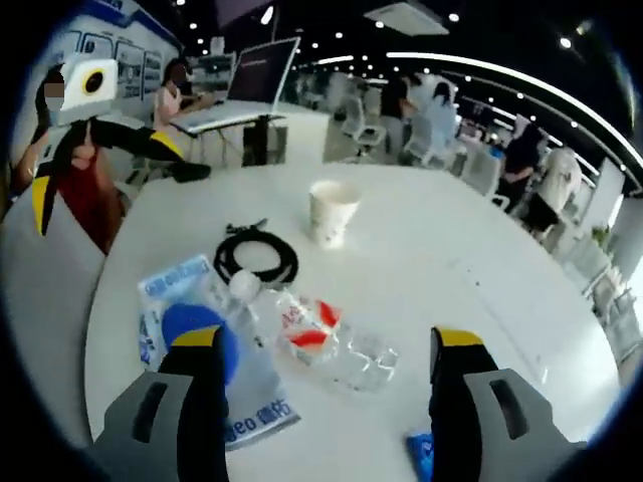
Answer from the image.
> What horizontal direction, left or right, takes the paper cup to the blue-printed bag at (176,301) in this picture? Answer in JSON.
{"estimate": "left"}
> Based on the image, is the paper cup less than 3.3 centimetres across? Answer in JSON.
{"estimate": false}
> Relative to the photo, should the laptop be pushed down or up so it arrives at the blue-printed bag at (176,301)? Answer in JSON.
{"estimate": "down"}
